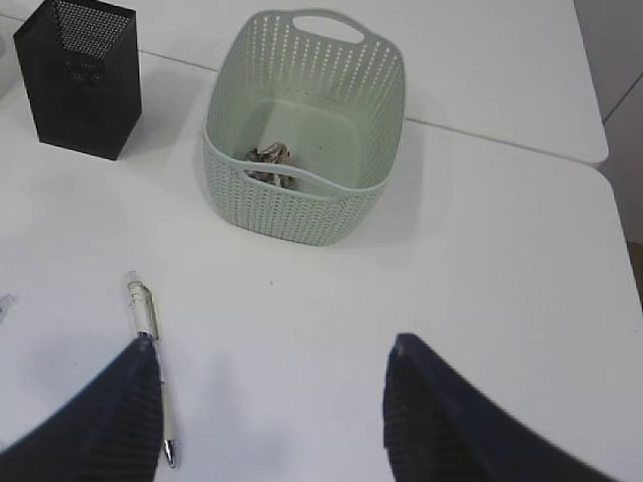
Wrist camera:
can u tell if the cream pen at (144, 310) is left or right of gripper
left
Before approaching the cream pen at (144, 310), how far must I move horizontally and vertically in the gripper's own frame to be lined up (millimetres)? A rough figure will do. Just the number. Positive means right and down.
-88, 151
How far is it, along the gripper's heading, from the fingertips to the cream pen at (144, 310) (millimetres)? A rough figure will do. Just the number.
257
